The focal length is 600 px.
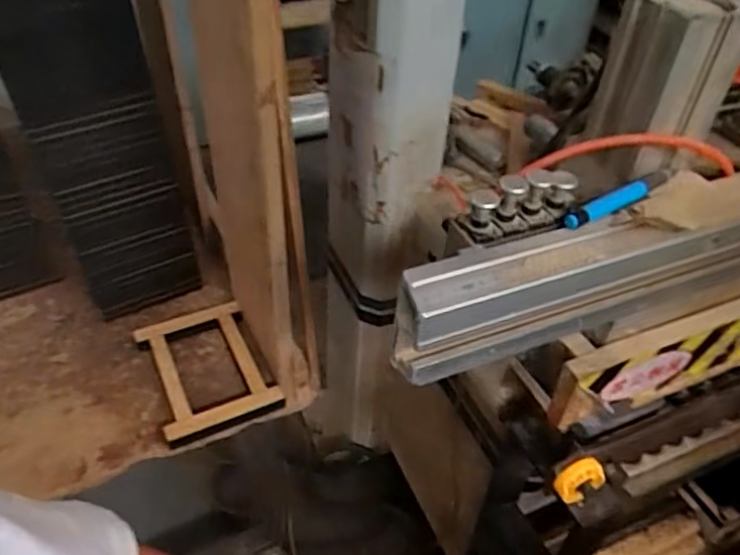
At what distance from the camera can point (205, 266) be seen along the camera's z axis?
1.222 m

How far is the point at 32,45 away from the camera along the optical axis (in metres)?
0.941

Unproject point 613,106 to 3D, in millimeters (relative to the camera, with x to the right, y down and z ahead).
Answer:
(186, -131, 464)

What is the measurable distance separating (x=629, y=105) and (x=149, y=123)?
75.2cm

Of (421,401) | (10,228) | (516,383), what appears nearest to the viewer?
(516,383)

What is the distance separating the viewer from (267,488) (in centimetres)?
169.6

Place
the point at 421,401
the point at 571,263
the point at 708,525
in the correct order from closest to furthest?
the point at 571,263 < the point at 708,525 < the point at 421,401

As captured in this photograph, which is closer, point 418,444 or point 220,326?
point 220,326

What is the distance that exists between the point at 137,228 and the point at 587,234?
899 millimetres

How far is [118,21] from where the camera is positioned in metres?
0.752

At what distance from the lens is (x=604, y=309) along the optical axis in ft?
1.498

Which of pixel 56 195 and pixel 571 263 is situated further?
pixel 56 195

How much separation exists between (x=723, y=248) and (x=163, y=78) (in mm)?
1040

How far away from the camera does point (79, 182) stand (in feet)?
3.345

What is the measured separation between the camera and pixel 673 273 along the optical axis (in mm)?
467

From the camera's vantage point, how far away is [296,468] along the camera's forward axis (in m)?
1.735

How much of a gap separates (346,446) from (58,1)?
131.1 centimetres

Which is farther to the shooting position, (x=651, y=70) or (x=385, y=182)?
(x=385, y=182)

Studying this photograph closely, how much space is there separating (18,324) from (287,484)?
0.862 metres

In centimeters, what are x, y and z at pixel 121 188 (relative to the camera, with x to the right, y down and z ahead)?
(-41.9, -15.1, 102.0)

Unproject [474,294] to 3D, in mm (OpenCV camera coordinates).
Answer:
(66, 11, 383)

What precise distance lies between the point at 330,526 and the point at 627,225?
1420 mm

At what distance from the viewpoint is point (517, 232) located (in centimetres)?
41.0
